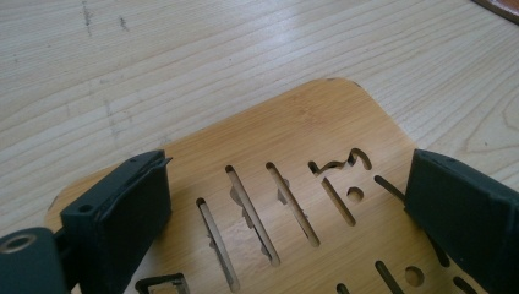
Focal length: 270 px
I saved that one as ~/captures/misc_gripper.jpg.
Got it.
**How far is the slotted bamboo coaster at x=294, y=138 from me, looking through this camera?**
0.113 m.

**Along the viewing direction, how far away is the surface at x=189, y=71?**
0.146 m.

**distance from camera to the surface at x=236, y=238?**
0.093 m.

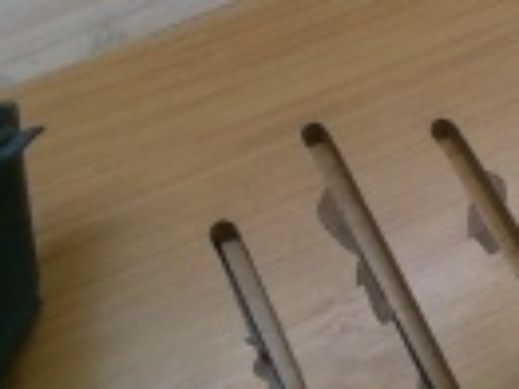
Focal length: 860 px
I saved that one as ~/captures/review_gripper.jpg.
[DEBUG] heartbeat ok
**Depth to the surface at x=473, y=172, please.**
0.108 m.

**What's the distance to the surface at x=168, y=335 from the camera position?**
0.102 m.

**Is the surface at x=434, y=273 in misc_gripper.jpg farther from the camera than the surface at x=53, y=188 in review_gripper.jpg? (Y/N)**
N.

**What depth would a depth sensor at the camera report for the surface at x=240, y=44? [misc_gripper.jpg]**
0.156 m.

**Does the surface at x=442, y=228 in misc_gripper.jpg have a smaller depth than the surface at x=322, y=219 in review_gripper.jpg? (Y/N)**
Y.

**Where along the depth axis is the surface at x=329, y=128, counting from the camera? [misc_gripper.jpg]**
0.115 m.

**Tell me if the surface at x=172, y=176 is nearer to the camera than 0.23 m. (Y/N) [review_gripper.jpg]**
Y.

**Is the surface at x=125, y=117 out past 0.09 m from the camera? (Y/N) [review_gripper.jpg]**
Y.

